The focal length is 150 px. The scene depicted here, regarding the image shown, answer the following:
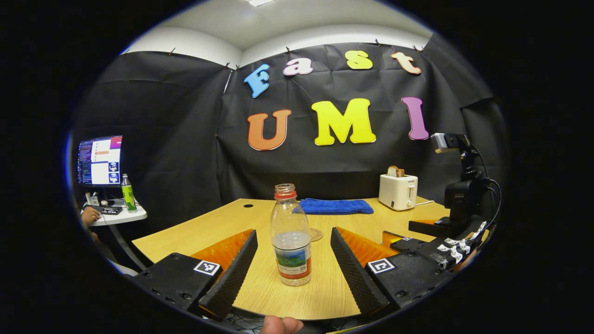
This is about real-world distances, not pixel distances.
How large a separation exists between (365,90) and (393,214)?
0.724 m

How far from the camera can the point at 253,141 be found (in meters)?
0.799

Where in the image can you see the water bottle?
(291, 234)

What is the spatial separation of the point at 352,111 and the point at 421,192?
0.652 m

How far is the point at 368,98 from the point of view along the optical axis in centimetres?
64.8

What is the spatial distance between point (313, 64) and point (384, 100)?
52.2 cm

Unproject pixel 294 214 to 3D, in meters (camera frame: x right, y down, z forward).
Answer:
(-0.002, 0.060, 0.171)

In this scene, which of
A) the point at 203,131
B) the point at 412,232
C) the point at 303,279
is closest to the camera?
the point at 303,279

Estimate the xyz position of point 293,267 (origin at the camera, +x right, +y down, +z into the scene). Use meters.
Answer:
(-0.005, 0.152, 0.161)

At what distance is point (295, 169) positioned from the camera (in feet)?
2.425

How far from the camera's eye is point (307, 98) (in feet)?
2.409

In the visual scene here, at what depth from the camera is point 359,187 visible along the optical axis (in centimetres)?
68.6

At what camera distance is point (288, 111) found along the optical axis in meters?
0.778

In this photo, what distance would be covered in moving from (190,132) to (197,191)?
383 mm

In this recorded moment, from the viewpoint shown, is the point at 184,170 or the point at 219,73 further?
the point at 219,73

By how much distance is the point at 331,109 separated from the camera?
69.5 centimetres

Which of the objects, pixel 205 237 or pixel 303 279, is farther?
pixel 205 237

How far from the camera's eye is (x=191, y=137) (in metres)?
0.677
